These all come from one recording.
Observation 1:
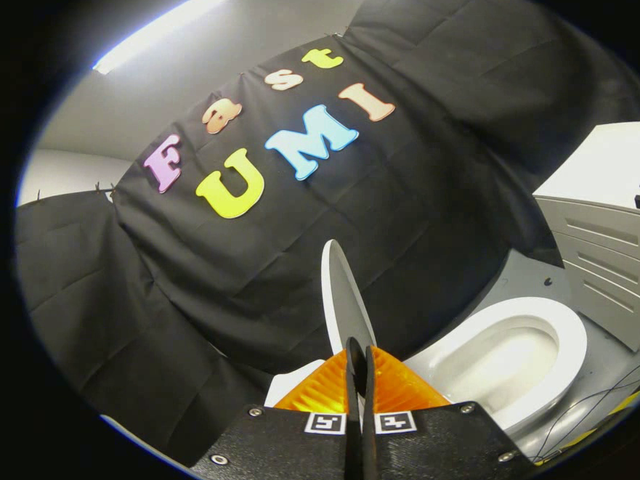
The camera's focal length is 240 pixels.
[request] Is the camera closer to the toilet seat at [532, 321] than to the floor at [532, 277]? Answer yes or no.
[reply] Yes
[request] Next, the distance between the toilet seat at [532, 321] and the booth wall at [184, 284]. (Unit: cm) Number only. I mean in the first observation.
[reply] 126.2
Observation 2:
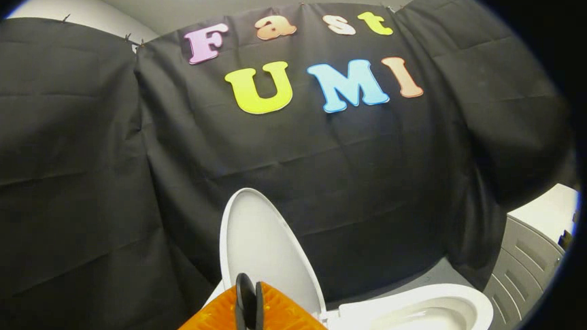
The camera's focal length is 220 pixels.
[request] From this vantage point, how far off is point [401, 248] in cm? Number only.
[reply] 102.7
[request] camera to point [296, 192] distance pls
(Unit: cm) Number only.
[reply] 97.5
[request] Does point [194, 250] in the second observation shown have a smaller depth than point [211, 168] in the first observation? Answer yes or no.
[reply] Yes
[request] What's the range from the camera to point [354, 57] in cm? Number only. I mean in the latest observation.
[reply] 108.9
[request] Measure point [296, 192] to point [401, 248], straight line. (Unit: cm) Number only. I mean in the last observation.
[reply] 68.7
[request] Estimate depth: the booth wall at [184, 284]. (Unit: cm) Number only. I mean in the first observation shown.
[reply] 97.4
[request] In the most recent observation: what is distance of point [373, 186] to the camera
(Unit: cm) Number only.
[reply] 102.3
